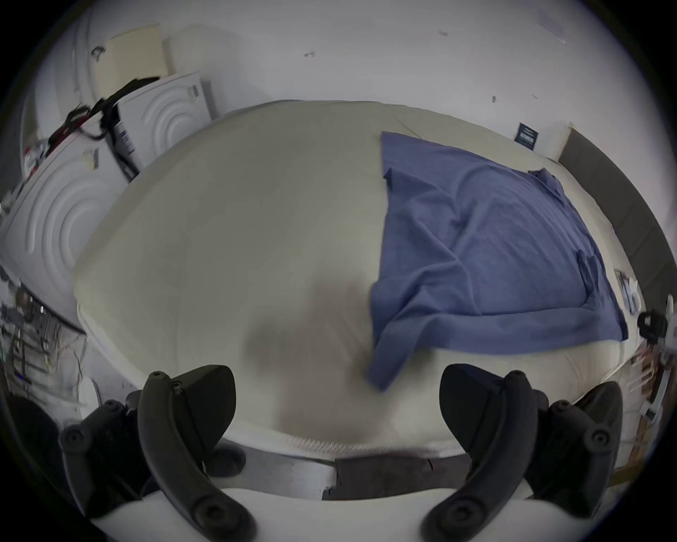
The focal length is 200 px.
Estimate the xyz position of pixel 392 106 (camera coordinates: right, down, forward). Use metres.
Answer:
(0.205, -0.637, 0.579)

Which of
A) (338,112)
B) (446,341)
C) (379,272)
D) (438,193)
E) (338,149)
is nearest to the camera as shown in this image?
(446,341)

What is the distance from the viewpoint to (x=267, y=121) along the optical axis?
453 millimetres

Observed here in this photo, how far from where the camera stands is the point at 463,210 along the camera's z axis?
9.85 inches

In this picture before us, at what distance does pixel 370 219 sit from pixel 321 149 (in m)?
0.200

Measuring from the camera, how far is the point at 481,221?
0.781 feet

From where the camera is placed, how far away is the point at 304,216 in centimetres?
23.1

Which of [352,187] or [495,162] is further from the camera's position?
[495,162]

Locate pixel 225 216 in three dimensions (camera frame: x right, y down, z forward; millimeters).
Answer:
(-153, -75, 236)

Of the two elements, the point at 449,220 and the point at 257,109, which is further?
the point at 257,109

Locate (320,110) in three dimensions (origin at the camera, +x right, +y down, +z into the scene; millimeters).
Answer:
(-57, -508, 495)

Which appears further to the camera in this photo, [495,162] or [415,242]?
[495,162]

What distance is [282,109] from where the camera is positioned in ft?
1.723

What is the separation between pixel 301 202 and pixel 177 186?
284 millimetres

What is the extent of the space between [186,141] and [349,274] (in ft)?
2.373

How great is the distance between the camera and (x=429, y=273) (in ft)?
0.624

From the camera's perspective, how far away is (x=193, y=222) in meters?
0.235

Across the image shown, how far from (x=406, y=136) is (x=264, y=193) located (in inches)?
13.62

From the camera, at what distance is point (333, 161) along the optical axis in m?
0.298

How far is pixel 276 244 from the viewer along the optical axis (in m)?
0.211

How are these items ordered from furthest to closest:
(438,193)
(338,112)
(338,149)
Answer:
(338,112), (338,149), (438,193)

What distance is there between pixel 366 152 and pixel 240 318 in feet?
1.085

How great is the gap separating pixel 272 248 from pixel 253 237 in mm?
32
